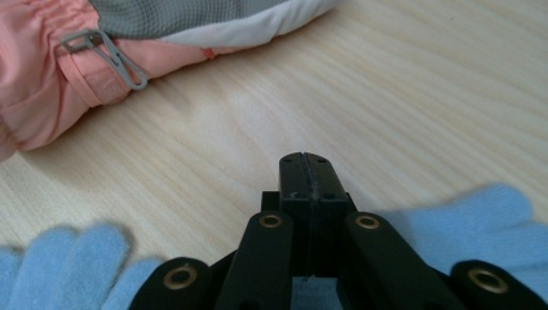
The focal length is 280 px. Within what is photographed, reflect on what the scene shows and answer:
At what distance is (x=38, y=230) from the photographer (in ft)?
0.389

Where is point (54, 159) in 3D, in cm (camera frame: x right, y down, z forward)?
(-10.2, 0.2, 13.0)

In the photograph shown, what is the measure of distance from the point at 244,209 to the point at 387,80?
0.102 metres

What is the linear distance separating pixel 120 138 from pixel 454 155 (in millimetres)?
162

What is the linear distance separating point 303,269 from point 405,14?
0.536 ft

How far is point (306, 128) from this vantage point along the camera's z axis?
0.459 ft

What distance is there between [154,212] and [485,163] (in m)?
0.157

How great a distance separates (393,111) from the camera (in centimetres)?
14.5

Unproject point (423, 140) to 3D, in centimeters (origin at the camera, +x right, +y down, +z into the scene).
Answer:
(7.5, -0.7, 13.9)

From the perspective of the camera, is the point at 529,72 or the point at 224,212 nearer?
the point at 224,212

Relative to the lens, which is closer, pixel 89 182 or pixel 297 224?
pixel 297 224

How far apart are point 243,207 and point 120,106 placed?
3.18 inches

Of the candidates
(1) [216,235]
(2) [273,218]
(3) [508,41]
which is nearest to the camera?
(2) [273,218]

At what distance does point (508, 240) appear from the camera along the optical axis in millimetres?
123

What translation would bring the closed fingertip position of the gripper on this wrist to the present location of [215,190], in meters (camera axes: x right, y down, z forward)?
(-0.035, 0.010, 0.015)

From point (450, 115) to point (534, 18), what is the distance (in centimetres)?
9.2

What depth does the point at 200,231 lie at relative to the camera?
0.121m

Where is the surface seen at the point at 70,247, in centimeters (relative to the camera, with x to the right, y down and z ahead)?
(-8.4, 3.8, 11.5)

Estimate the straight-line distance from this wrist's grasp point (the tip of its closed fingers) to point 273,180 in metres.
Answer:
0.021

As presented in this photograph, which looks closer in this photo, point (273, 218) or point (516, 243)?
point (273, 218)

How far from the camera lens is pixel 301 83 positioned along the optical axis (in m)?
0.149

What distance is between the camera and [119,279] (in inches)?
4.42

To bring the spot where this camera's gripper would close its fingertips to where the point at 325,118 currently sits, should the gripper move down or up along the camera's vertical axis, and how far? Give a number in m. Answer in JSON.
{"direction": "up", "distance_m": 0.025}

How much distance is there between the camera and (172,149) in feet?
0.438

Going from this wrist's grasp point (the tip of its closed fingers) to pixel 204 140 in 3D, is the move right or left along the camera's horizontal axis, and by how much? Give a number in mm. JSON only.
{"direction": "left", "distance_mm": 42}

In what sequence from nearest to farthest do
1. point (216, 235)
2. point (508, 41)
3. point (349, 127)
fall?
point (216, 235) → point (349, 127) → point (508, 41)

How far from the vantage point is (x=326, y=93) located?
0.148 m
